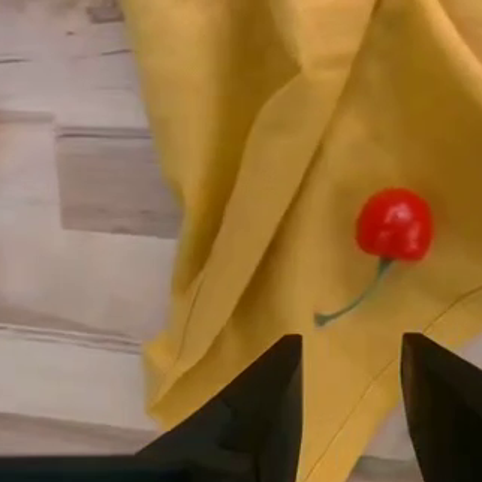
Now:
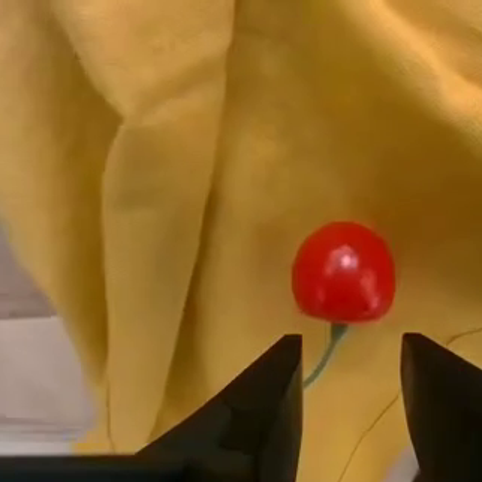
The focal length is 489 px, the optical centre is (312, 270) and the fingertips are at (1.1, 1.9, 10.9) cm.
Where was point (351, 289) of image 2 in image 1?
[401, 234]
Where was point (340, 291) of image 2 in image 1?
[393, 235]
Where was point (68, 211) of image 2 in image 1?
[215, 141]
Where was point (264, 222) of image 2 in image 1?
[342, 181]
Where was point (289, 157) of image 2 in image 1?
[370, 138]
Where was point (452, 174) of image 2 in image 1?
out of view
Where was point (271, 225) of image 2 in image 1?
[345, 186]
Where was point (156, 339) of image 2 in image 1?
[248, 251]
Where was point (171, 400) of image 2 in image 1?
[235, 318]
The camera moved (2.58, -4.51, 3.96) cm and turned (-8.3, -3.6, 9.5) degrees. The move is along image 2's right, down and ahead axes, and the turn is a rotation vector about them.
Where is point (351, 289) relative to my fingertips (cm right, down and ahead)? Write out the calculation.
Same point in image 1: (401, 234)
Lens distortion: small
Without the rotation = (401, 234) rotated by (8.3, 3.6, -9.5) degrees = (422, 143)
Parallax in y = 143 - 289 = -146 px
Pixels from centre = 143 - 270 = -127 px
Depth = (focal length * move down - pixels from centre * move ahead) / parallax = (489 * (-4.51) - (-127) * 3.96) / (-146) = (-2205.39 - (-502.92)) / (-146) = -1702.47 / (-146) = 11.7 cm
Right of the camera = (x - centre x) * depth / focal length = (351 - 312) * 11.7 / 489 = 0.9 cm
Down from the camera = (y - centre y) * depth / focal length = (289 - 270) * 11.7 / 489 = 0.5 cm
From the fingertips = (right, down, depth) - fingertips = (0.9, 0.5, 11.7) - (1.1, 1.9, 10.9) = (-0.2, -1.4, 0.8) cm
Would the fingertips close on that exact spot? maybe
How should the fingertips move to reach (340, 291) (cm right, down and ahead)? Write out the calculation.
Same point in image 1: (393, 235)
Lens distortion: small
Without the rotation = (393, 235) rotated by (8.3, 3.6, -9.5) degrees = (414, 146)
Parallax in y = 146 - 291 = -145 px
Pixels from centre = 146 - 270 = -124 px
Depth = (focal length * move down - pixels from centre * move ahead) / parallax = (489 * (-4.51) - (-124) * 3.96) / (-145) = (-2205.39 - (-491.04)) / (-145) = -1714.35 / (-145) = 11.8 cm
Right of the camera = (x - centre x) * depth / focal length = (340 - 312) * 11.8 / 489 = 0.7 cm
Down from the camera = (y - centre y) * depth / focal length = (291 - 270) * 11.8 / 489 = 0.5 cm
From the fingertips = (right, down, depth) - fingertips = (0.7, 0.5, 11.8) - (1.1, 1.9, 10.9) = (-0.4, -1.4, 0.9) cm
Would the fingertips close on that exact spot? maybe
